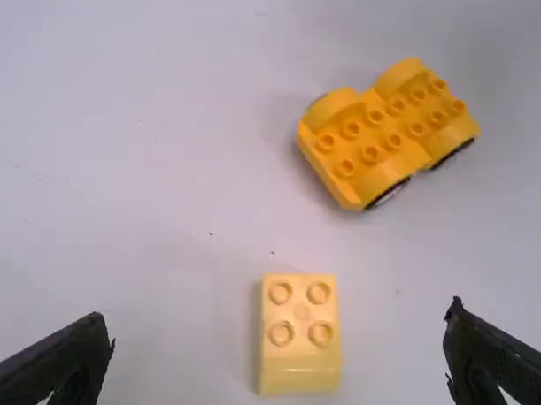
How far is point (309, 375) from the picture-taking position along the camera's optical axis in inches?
5.29

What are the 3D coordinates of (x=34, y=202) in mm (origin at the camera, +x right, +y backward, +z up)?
(-112, -164, 0)

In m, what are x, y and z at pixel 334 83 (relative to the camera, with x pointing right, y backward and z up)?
(0.039, -0.213, 0.074)

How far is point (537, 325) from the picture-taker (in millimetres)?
174

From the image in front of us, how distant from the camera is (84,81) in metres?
0.191

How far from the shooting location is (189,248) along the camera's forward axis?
0.165m

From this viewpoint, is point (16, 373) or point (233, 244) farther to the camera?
point (233, 244)

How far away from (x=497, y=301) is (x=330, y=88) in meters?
0.150

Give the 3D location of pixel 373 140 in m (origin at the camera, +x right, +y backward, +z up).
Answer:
(0.051, -0.171, 0.031)

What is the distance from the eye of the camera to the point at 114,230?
6.45 inches

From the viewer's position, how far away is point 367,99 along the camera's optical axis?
0.579ft

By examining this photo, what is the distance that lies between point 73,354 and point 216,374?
0.082 meters

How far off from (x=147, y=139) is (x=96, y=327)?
117mm

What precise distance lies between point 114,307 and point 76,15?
17.4 centimetres

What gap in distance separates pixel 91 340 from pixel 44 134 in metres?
0.134

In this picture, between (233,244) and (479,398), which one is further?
(233,244)

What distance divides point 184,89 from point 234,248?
96mm

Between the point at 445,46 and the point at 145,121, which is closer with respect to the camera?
the point at 145,121

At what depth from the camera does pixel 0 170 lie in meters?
0.167

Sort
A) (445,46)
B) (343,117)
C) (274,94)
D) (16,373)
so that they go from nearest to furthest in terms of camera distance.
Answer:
1. (16,373)
2. (343,117)
3. (274,94)
4. (445,46)

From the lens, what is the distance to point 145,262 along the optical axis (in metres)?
0.160

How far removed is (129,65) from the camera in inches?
7.81

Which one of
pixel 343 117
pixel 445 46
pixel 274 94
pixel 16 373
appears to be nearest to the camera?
pixel 16 373
